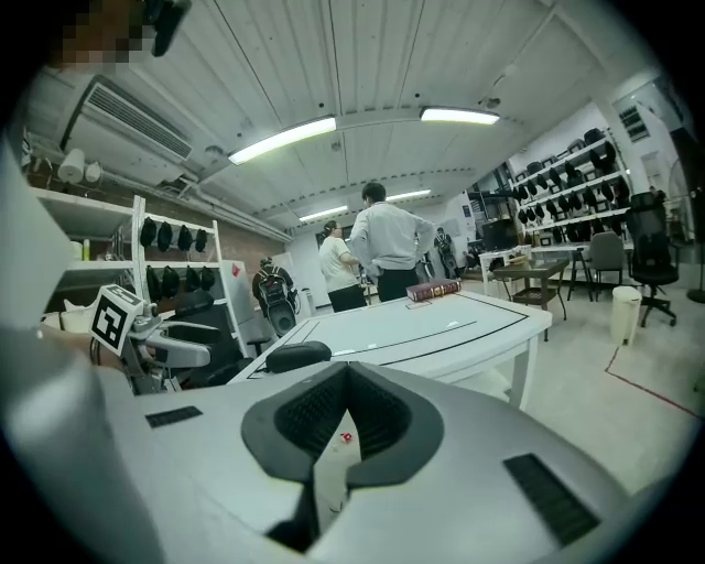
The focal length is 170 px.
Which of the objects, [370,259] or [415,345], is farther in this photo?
[370,259]

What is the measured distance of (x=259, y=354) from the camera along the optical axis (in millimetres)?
1223

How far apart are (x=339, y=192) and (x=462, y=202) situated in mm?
3930

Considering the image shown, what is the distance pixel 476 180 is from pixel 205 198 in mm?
6206

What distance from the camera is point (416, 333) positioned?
415mm

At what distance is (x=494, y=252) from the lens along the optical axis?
2216 mm

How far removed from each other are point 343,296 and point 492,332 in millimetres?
1637

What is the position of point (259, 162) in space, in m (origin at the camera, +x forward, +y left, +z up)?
(1.984, 1.392, 1.735)

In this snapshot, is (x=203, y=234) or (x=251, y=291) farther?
(x=251, y=291)

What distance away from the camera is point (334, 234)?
2007 millimetres

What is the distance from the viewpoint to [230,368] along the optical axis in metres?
0.87

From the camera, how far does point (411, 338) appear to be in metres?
0.39

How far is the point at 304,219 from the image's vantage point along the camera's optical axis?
3.94 m

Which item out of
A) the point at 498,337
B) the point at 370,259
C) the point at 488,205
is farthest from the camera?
the point at 488,205

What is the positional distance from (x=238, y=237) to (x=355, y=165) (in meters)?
2.75

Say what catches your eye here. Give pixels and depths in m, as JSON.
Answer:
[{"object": "case", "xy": [296, 354], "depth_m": 0.342}, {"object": "table", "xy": [441, 325], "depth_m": 0.416}]

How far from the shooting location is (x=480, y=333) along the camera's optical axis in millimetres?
309

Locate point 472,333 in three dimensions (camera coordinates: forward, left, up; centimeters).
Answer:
(32.4, -27.2, -12.4)
